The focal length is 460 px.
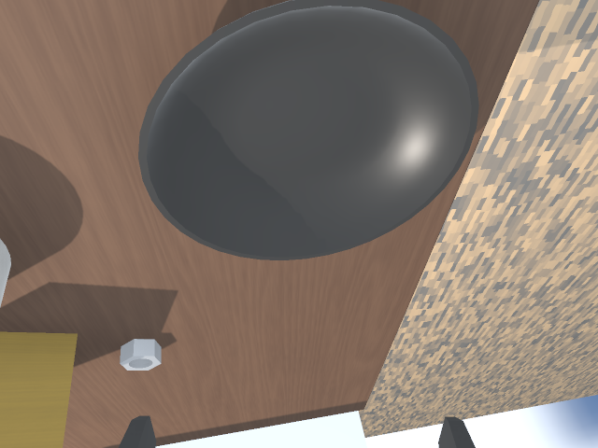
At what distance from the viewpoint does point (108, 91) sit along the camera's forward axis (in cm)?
18.2

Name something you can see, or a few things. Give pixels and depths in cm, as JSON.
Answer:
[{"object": "bowl", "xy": [308, 128], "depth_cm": 20.9}, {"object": "block", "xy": [35, 388], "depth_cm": 28.9}, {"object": "nut", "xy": [140, 351], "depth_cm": 33.6}]

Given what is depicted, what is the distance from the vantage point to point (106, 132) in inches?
7.72

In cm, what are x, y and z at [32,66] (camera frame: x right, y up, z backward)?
(-9.8, 5.8, -16.9)

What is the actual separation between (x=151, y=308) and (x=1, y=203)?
12.3 cm

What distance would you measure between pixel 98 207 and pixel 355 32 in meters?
0.149

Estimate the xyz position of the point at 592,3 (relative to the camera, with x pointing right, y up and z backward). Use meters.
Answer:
(0.745, 0.560, -1.168)

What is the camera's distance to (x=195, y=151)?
7.88 inches

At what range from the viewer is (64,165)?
20.6 cm

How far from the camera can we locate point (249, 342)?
37.9 cm

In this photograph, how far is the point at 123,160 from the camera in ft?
0.687

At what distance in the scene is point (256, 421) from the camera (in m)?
0.549

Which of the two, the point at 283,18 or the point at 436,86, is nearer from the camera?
the point at 283,18

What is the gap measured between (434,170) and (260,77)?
0.092 m

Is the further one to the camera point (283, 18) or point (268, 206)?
point (268, 206)

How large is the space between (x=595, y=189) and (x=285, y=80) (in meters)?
2.017

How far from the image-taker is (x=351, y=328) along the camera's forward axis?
0.392 metres
